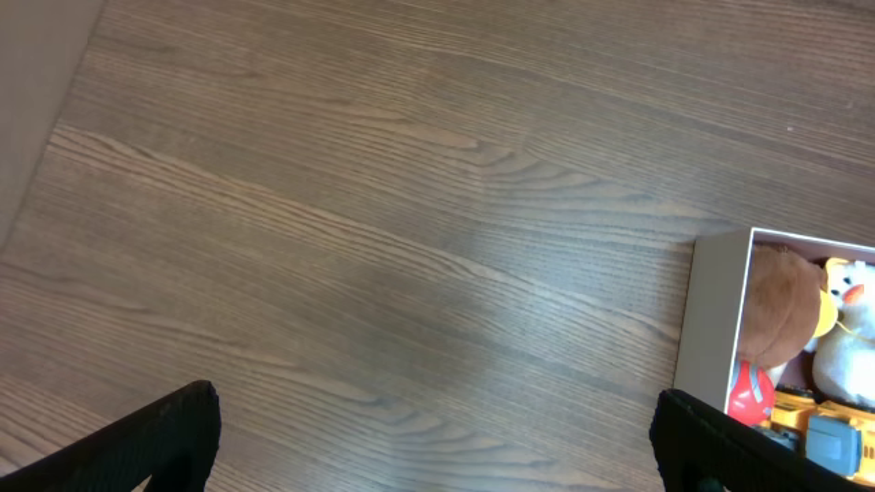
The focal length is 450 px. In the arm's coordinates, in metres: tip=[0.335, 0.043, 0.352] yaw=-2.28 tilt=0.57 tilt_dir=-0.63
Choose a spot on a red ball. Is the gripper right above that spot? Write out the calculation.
Red ball: at (752, 388)
Where the gripper would land: (454, 319)
Gap right in the image ≈ 0.249 m
Gap up in the image ≈ -0.051 m
Image right, in the arm's axes = (cos(yaw), sin(yaw)) = (cos(-2.28), sin(-2.28)) = (-0.651, -0.759)
Image up, in the arm's axes = (-sin(yaw), cos(yaw)) = (0.759, -0.651)
Move = gap right × image right + gap up × image up = 0.249 × (-0.651, -0.759) + (-0.051) × (0.759, -0.651) = (-0.201, -0.156) m
Target = tip + move = (0.335, 0.043) + (-0.201, -0.156) = (0.134, -0.113) m
Distance to move = √((-0.201)² + (-0.156)²) = 0.254 m
Lined up (within 0.02 m)? 0.254 ≥ 0.02, so no
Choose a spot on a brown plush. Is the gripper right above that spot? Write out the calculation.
Brown plush: at (785, 279)
Where the gripper would land: (454, 319)
Gap right in the image ≈ 0.270 m
Gap up in the image ≈ 0.040 m
Image right, in the arm's axes = (cos(yaw), sin(yaw)) = (cos(-2.28), sin(-2.28)) = (-0.651, -0.759)
Image up, in the arm's axes = (-sin(yaw), cos(yaw)) = (0.759, -0.651)
Move = gap right × image right + gap up × image up = 0.270 × (-0.651, -0.759) + 0.040 × (0.759, -0.651) = (-0.145, -0.231) m
Target = tip + move = (0.335, 0.043) + (-0.145, -0.231) = (0.190, -0.188) m
Distance to move = √((-0.145)² + (-0.231)²) = 0.273 m
Lined up (within 0.02 m)? 0.273 ≥ 0.02, so no
